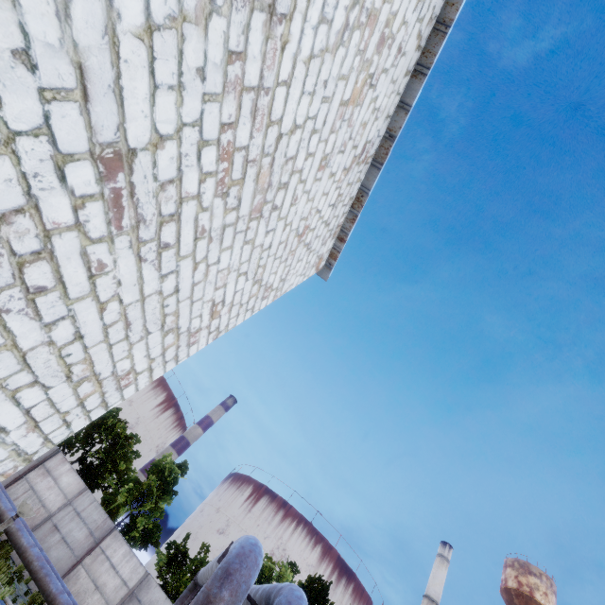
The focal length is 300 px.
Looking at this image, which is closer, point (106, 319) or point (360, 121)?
point (106, 319)

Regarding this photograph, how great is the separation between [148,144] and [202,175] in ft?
2.40

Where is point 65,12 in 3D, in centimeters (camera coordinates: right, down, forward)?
(-142, -173, 181)

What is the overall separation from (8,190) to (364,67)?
461cm

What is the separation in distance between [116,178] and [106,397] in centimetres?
350

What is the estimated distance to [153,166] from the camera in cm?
286

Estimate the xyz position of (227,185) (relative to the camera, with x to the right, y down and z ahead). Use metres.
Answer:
(-0.94, -1.46, 3.78)

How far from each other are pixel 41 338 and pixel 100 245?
3.85 feet

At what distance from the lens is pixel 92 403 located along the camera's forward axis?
4.44 meters

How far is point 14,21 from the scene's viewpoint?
1681 mm

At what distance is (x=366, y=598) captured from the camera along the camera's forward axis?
69812mm

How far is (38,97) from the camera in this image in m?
1.95

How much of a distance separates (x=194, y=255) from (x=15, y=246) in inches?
75.9

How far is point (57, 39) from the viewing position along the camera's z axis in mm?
1850

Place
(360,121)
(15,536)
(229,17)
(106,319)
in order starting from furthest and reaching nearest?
1. (15,536)
2. (360,121)
3. (106,319)
4. (229,17)

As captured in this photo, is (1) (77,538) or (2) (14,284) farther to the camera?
(1) (77,538)

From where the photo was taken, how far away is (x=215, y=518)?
248 ft

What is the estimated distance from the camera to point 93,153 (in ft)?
7.86

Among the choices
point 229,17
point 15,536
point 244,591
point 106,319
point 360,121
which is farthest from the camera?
point 15,536

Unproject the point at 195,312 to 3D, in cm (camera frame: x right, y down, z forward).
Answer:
(-180, 17, 507)

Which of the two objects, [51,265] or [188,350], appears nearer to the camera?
[51,265]

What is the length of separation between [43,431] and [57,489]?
1890cm

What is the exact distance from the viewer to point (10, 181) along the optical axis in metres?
2.11
